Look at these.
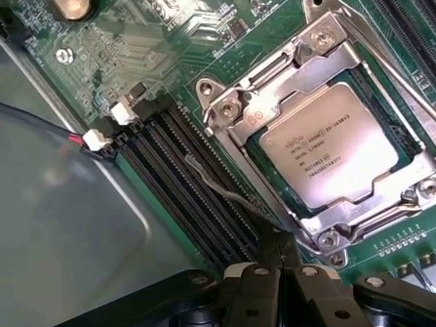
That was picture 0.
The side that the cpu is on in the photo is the right.
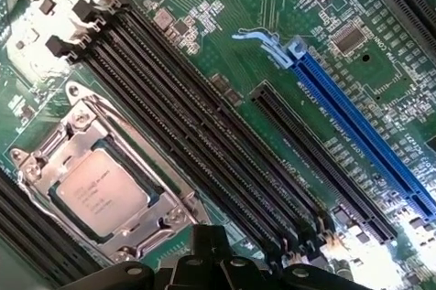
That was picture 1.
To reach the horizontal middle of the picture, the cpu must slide right.
